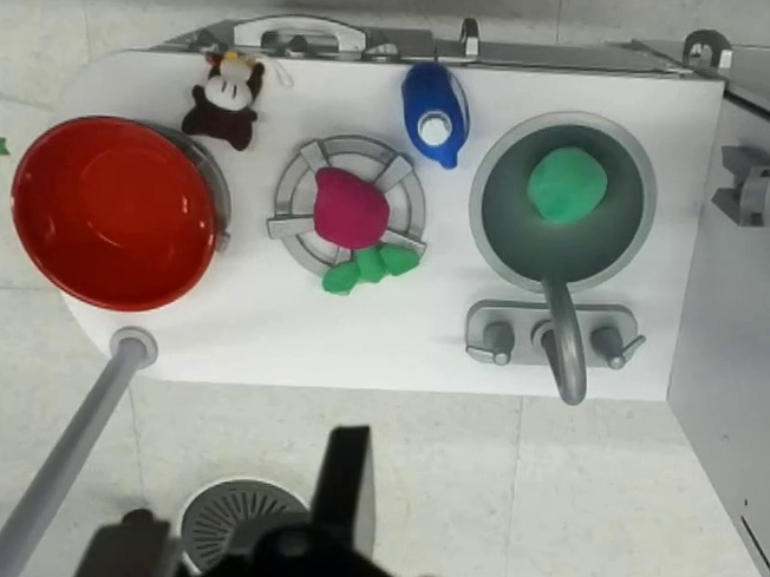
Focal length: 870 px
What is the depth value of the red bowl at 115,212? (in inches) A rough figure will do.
Around 29 inches.
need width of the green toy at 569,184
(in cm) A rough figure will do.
Around 6 centimetres.
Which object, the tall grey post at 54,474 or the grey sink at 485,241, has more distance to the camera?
The grey sink.
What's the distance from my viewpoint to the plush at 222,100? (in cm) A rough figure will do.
Around 70 centimetres.
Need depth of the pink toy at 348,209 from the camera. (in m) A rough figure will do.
Around 0.70 metres.
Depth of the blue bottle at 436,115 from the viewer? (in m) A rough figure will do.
Around 0.66 metres.
